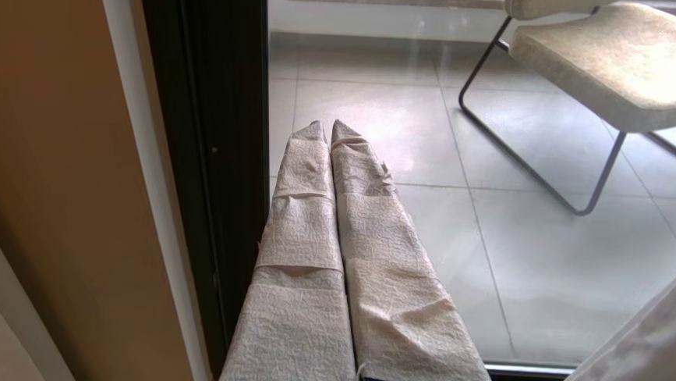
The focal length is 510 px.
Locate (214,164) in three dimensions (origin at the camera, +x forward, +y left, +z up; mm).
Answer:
(686, 168, 34)

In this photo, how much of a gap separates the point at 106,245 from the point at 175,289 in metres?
0.125

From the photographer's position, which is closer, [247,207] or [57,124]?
[57,124]

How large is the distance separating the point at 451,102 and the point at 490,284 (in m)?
0.714

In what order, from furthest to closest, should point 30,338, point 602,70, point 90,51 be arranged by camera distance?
point 602,70, point 30,338, point 90,51

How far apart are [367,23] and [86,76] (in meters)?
1.624

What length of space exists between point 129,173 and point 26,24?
0.173 m

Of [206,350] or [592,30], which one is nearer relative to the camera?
[206,350]

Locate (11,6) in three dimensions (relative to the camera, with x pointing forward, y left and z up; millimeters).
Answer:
(382, 262, 148)

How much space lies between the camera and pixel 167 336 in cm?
72.6

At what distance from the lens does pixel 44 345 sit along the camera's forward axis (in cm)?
61.6

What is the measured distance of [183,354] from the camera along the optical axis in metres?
0.765

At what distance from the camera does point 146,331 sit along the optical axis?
0.713 meters

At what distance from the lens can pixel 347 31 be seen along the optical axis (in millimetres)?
1946

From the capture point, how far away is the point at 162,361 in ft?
2.557

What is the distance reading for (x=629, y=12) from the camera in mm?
1690

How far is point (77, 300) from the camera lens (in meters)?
0.655

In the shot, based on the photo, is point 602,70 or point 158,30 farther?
point 602,70

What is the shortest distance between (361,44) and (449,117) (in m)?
0.473

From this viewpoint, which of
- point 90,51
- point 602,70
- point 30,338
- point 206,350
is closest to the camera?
point 90,51

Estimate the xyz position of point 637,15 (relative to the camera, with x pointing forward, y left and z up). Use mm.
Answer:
(1680, -936, 551)

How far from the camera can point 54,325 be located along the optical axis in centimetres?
69.4

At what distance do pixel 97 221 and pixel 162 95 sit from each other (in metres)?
0.161
